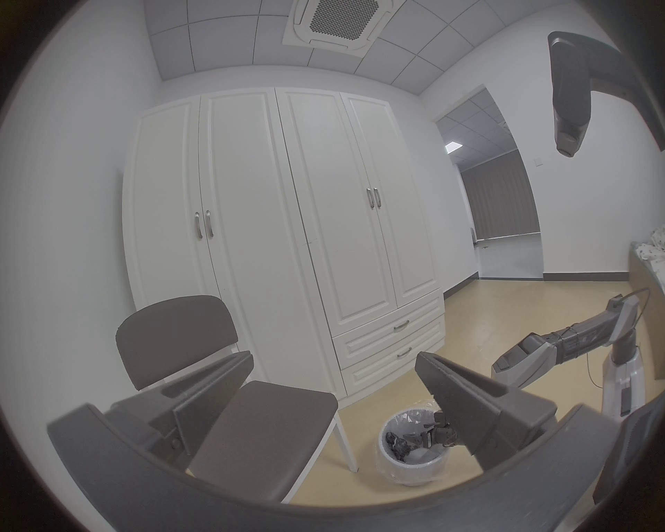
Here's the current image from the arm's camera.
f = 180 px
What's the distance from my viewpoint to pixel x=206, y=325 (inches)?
approximately 19.5 in
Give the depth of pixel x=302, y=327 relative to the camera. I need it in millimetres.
approximately 748 mm
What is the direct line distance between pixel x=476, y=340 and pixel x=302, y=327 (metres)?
approximately 1.215 m
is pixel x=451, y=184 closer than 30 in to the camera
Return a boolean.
false
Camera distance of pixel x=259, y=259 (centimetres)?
approximately 69.0 cm
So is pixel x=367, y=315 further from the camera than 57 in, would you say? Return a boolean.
false
